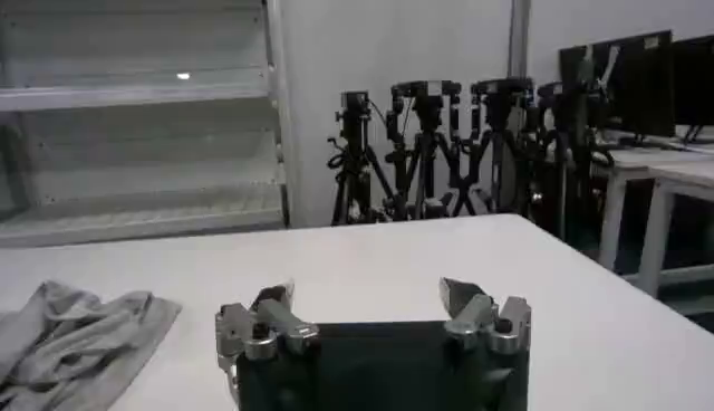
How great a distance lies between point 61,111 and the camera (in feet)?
4.19

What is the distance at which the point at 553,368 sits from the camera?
1.155 ft

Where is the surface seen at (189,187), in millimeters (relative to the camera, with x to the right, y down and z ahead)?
(-660, -98, 1411)

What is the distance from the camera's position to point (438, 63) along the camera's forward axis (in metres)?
1.66

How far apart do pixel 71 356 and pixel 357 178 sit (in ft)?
2.81

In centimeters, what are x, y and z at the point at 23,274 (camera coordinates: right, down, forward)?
(-55.7, 10.1, 60.4)

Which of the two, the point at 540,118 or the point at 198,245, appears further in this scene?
the point at 540,118

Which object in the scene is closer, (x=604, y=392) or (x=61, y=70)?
(x=604, y=392)

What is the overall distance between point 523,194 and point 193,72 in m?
1.28

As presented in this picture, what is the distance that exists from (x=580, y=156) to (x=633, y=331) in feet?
3.41

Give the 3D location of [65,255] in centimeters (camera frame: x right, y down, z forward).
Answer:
(-54.9, 7.9, 67.8)

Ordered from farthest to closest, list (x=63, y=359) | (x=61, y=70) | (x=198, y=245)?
(x=61, y=70) → (x=198, y=245) → (x=63, y=359)

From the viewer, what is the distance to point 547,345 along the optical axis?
0.38 meters

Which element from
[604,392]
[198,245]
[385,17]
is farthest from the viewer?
[385,17]

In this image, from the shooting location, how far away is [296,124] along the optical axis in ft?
5.15

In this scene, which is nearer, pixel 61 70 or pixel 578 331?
pixel 578 331

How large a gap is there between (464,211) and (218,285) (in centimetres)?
114.7

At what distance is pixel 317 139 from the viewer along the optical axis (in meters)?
1.60

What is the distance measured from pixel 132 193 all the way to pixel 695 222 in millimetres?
2548

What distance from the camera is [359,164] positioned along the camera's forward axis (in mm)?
1162

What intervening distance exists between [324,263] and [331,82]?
1.18m

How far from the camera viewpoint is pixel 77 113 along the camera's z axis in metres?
1.28

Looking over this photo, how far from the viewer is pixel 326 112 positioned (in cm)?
159.5
